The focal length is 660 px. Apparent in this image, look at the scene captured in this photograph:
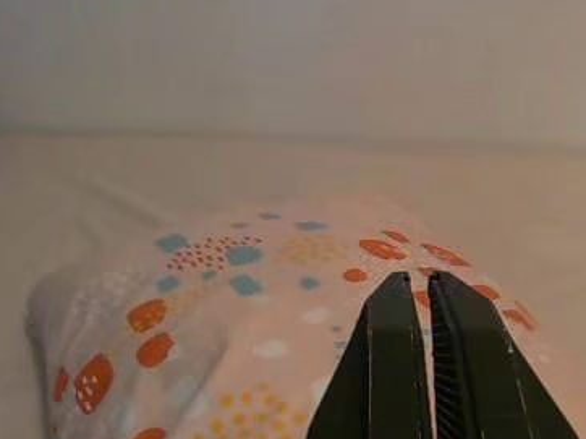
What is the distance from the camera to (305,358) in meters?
0.405

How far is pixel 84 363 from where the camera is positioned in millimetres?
493

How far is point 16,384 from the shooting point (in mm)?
610

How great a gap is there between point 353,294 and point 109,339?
0.181 metres

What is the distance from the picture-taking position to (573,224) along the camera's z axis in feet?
2.710

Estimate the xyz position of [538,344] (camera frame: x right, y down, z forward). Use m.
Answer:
(0.162, 0.083, 0.424)

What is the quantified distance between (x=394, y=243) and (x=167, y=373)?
0.703ft

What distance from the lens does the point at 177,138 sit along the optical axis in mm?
1033

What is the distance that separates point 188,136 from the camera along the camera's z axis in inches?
40.77

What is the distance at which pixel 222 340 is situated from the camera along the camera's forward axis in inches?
16.93

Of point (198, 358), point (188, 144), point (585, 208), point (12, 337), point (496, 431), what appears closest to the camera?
point (496, 431)

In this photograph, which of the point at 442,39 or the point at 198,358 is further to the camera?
the point at 442,39

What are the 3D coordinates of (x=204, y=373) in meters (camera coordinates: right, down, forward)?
(-0.053, 0.094, 0.412)

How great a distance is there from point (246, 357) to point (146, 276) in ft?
0.529

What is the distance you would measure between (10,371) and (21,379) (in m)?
0.017

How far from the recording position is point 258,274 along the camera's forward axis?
1.652 feet

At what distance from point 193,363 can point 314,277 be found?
11.2 cm

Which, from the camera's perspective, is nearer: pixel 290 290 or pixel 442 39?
pixel 290 290

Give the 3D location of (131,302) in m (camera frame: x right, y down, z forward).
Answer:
(-0.122, 0.063, 0.519)

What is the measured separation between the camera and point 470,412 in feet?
0.245

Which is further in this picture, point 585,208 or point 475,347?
point 585,208

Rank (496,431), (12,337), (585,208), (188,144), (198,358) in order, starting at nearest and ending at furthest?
(496,431)
(198,358)
(12,337)
(585,208)
(188,144)

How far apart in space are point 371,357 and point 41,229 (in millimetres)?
815
